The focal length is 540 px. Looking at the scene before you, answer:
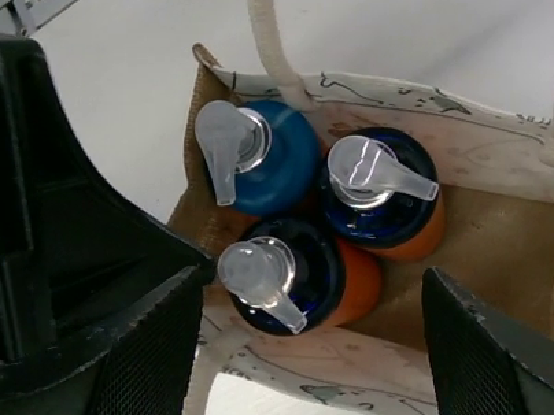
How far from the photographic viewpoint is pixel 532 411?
7.1 cm

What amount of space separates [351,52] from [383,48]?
23mm

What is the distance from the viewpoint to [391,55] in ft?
1.258

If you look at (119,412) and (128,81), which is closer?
(119,412)

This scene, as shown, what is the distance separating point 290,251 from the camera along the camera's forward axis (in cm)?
22.1

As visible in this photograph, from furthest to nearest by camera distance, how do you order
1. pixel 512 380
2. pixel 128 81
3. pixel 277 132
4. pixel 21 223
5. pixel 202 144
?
pixel 128 81 > pixel 277 132 > pixel 202 144 > pixel 21 223 > pixel 512 380

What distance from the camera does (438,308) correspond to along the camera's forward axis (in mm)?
127

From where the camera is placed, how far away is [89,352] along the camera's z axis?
0.090m

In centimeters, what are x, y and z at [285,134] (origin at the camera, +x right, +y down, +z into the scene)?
(0.4, -3.3, 24.4)

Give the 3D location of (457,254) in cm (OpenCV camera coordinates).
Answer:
(11.8, 3.1, 34.4)

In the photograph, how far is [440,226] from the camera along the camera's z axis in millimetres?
313

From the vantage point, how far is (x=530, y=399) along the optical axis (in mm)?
71

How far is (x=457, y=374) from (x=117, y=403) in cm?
6.7

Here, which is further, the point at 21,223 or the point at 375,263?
the point at 375,263

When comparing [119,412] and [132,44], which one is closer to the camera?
[119,412]

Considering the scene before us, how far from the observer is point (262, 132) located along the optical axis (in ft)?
0.736

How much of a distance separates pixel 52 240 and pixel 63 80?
358 millimetres

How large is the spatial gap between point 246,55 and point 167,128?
84 millimetres

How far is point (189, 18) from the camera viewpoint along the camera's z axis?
44.2 centimetres

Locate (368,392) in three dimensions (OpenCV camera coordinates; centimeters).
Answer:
(3.8, 7.8, 22.3)

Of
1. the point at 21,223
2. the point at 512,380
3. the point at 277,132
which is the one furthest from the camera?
the point at 277,132

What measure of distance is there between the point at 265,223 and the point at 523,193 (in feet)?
0.574

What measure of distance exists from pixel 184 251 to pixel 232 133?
48 mm
